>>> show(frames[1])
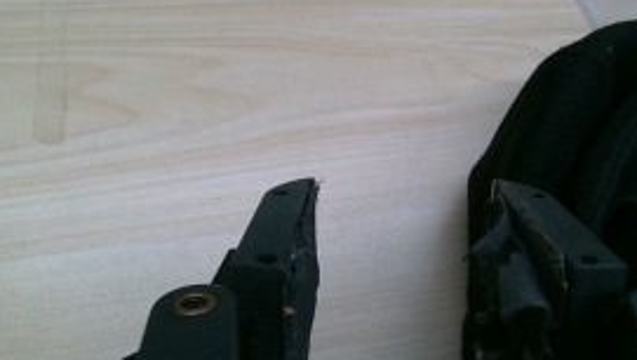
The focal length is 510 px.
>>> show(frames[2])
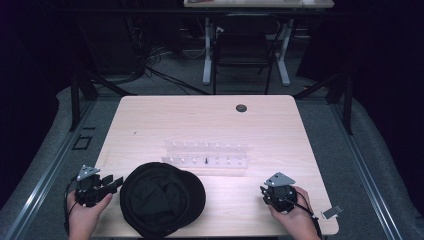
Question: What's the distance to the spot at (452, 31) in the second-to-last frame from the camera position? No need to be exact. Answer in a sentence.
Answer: Looking through the camera, the spot at (452, 31) in the second-to-last frame is about 9 inches away.

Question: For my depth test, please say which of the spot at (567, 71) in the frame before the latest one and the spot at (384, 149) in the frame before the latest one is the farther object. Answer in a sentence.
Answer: Between the spot at (567, 71) in the frame before the latest one and the spot at (384, 149) in the frame before the latest one, the object deeper in the scene is the spot at (384, 149) in the frame before the latest one.

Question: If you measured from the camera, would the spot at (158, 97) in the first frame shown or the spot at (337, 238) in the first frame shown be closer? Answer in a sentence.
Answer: Between the spot at (158, 97) in the first frame shown and the spot at (337, 238) in the first frame shown, the lens is nearest to the spot at (337, 238) in the first frame shown.

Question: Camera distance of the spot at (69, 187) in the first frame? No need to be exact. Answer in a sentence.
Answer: In camera coordinates, the spot at (69, 187) in the first frame has a depth of 7 inches.

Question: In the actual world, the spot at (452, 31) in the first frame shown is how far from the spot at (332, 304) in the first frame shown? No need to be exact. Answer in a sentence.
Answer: The actual distance between the spot at (452, 31) in the first frame shown and the spot at (332, 304) in the first frame shown is close to 5 inches.

